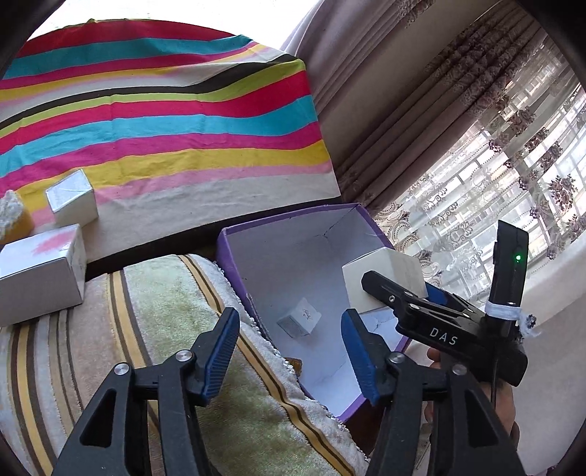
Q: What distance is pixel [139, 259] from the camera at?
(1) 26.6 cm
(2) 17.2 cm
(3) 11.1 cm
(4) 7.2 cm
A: (2)
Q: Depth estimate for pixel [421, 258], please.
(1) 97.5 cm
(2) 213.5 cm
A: (1)
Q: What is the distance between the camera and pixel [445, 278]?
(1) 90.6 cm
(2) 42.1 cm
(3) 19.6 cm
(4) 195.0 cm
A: (1)
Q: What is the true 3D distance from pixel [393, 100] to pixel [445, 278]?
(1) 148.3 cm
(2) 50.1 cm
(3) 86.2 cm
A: (3)
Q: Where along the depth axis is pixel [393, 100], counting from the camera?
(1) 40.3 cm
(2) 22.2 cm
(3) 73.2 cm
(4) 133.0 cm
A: (3)
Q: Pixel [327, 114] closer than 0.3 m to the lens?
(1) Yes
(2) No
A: (2)
